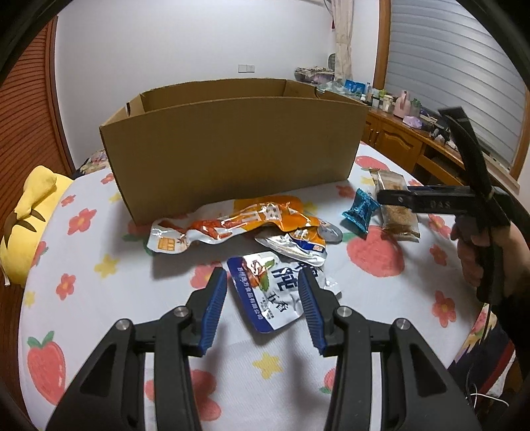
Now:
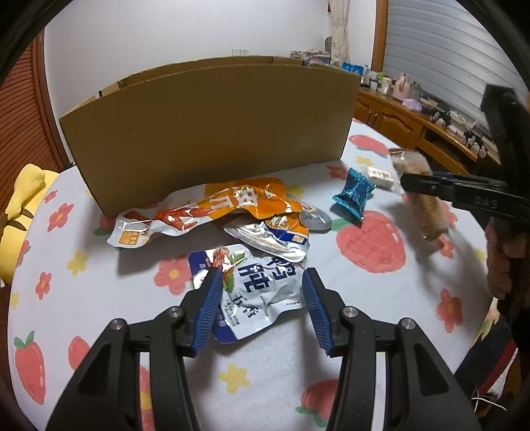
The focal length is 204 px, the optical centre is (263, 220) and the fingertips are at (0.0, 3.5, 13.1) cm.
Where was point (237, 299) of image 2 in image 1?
[271, 296]
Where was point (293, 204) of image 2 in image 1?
[312, 219]
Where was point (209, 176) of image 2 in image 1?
[234, 192]
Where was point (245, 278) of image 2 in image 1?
[278, 279]
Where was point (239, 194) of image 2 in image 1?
[266, 210]
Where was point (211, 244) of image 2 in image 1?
[244, 251]
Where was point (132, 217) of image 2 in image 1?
[167, 226]
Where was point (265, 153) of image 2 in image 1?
[285, 174]
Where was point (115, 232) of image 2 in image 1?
[151, 238]
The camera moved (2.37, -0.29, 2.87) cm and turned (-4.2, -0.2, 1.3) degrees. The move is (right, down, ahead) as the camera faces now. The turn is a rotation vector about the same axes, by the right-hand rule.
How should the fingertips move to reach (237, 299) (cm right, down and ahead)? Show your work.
Match in image 1: (271, 296)
Lens distortion: small
Without the rotation = (271, 296) rotated by (4.2, 0.2, -1.3) degrees = (273, 279)
Shift in x = 273 - 237 = 36 px
Pixels from centre = 273 - 263 = 10 px
Depth = (focal length * move right - pixels from centre * move ahead) / shift = (204 * 2.37 - 10 * 2.87) / 36 = (483.48 - 28.7) / 36 = 454.78 / 36 = 12.6 cm
Right of the camera ≈ -1.7 cm
Down from the camera ≈ 5.2 cm
From the fingertips = (right, down, depth) - fingertips = (-1.7, 5.2, 12.6) - (0.0, 3.5, 13.1) = (-1.7, 1.7, -0.5) cm
Between the fingers? maybe
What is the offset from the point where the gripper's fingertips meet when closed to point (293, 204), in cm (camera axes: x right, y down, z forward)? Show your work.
Match in image 1: (312, 219)
Lens distortion: small
Without the rotation = (312, 219) rotated by (4.2, 0.2, -1.3) degrees = (313, 203)
Shift in x = 313 - 293 = 20 px
Pixels from centre = 313 - 263 = 50 px
Depth = (focal length * move right - pixels from centre * move ahead) / shift = (204 * 2.37 - 50 * 2.87) / 20 = (483.48 - 143.5) / 20 = 339.98 / 20 = 17.0 cm
Right of the camera = (x - centre x) * depth / focal length = (293 - 263) * 17.0 / 204 = 2.5 cm
Down from the camera = (y - centre y) * depth / focal length = (204 - 220) * 17.0 / 204 = -1.3 cm
From the fingertips = (right, down, depth) - fingertips = (2.5, -1.3, 17.0) - (0.0, 3.5, 13.1) = (2.5, -4.8, 3.9) cm
Between the fingers? no
